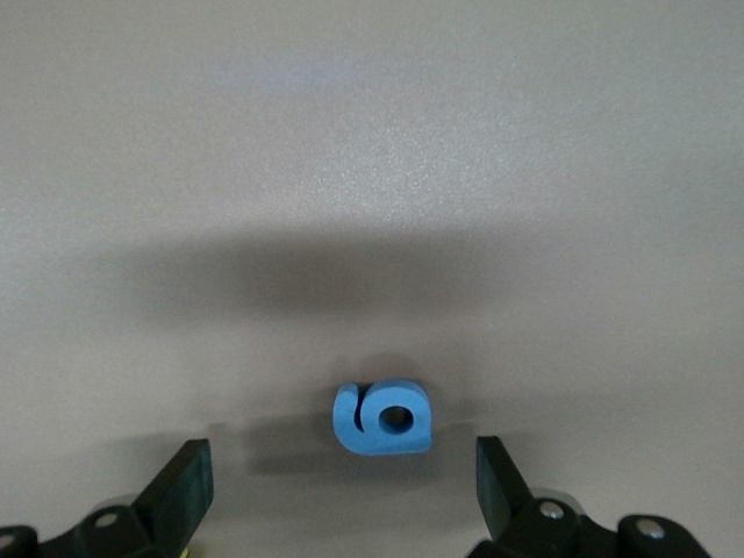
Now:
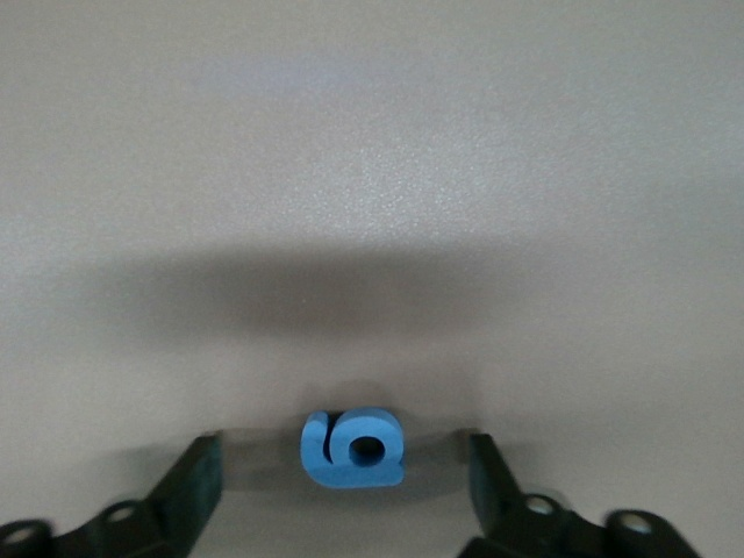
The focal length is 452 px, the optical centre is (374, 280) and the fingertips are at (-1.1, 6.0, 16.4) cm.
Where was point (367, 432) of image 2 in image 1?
[396, 402]
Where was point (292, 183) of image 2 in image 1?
[321, 162]
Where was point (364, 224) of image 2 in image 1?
[391, 202]
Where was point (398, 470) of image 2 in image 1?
[426, 437]
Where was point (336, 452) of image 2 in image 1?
[367, 421]
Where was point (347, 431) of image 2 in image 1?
[376, 401]
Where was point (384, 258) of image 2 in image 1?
[410, 235]
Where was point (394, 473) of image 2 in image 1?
[423, 441]
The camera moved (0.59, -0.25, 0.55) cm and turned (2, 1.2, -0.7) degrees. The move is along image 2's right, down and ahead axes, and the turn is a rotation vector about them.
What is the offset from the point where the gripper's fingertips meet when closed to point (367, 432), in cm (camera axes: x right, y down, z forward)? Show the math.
In image 1: (396, 402)
Lens distortion: small
With the camera's turn undone = (396, 402) rotated by (-2, -1.2, 0.7) degrees = (385, 419)
Disparity in x = 385 − 367 = 18 px
Pixels from centre = 385 − 374 = 11 px
Depth = (focal length × move right − pixels from centre × move ahead) / disparity = (452 × 0.59 − 11 × 0.55) / 18 = (266.68 − 6.05) / 18 = 260.63 / 18 = 14.5 cm
Right of the camera = (x − centre x) × depth / focal length = (367 − 374) × 14.5 / 452 = -0.2 cm
Down from the camera = (y − centre y) × depth / focal length = (432 − 280) × 14.5 / 452 = 4.9 cm
Offset = (right, down, depth) − fingertips = (-0.2, 4.9, 14.5) − (-1.1, 6.0, 16.4) = (0.9, -1.1, -1.9) cm
Between the fingers? maybe
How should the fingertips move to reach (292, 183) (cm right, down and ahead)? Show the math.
In image 1: (321, 162)
Lens distortion: small
With the camera's turn undone = (321, 162) rotated by (-2, -1.2, 0.7) degrees = (313, 178)
Disparity in x = 313 − 292 = 21 px
Pixels from centre = 313 − 374 = -61 px
Depth = (focal length × move right − pixels from centre × move ahead) / disparity = (452 × 0.59 − (-61) × 0.55) / 21 = (266.68 − (-33.55)) / 21 = 300.23 / 21 = 14.3 cm
Right of the camera = (x − centre x) × depth / focal length = (292 − 374) × 14.3 / 452 = -2.6 cm
Down from the camera = (y − centre y) × depth / focal length = (183 − 280) × 14.3 / 452 = -3.1 cm
Offset = (right, down, depth) − fingertips = (-2.6, -3.1, 14.3) − (-1.1, 6.0, 16.4) = (-1.5, -9.1, -2.1) cm
Between the fingers? no
